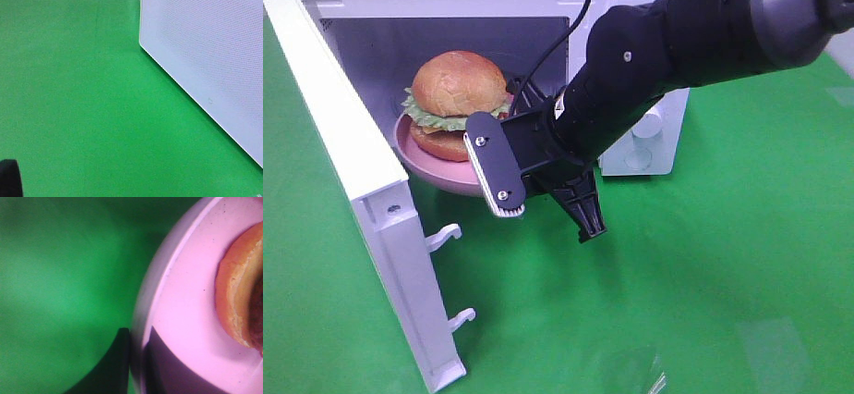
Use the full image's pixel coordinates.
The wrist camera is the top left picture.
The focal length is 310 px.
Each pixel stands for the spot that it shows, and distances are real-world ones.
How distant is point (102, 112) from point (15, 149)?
12.6 centimetres

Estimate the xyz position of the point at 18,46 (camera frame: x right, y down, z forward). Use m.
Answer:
(-0.197, -0.092, 0.567)

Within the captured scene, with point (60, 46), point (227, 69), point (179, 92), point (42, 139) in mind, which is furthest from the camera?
point (60, 46)

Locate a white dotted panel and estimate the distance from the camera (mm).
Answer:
(253, 55), 332 mm

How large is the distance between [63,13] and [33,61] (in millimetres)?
148

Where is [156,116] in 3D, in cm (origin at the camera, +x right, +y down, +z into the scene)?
(3.7, 2.6, 46.0)

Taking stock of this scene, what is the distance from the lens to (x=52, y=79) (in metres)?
0.511

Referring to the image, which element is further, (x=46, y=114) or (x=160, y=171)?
(x=46, y=114)

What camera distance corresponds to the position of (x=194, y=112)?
18.39 inches

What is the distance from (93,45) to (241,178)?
33.7 cm

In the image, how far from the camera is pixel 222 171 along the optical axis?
1.311 feet

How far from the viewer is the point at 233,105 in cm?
39.6

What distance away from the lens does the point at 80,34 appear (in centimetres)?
59.0

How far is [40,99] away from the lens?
483mm

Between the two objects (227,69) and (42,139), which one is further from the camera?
(42,139)

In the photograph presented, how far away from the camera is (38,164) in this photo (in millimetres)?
410

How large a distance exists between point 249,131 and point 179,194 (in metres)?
0.117

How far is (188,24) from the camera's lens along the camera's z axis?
1.347 ft
